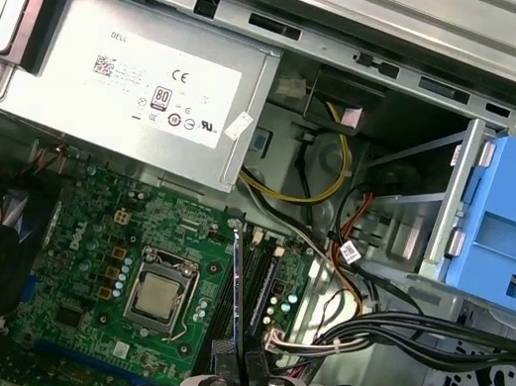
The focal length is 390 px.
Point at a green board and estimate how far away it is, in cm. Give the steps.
Pixel: (112, 216)
Edge pixels: (94, 365), (160, 189)
Size in the image = sqrt((160 - 94)^2 + (365 - 189)^2) = 188 px
Actual size: about 16.1 cm
Depth = focal length * actual size / size in the image = 390 * 16.1 / 188 = 33.4 cm
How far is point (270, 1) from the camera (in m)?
0.19
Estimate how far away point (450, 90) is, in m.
0.20
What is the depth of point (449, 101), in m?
0.20
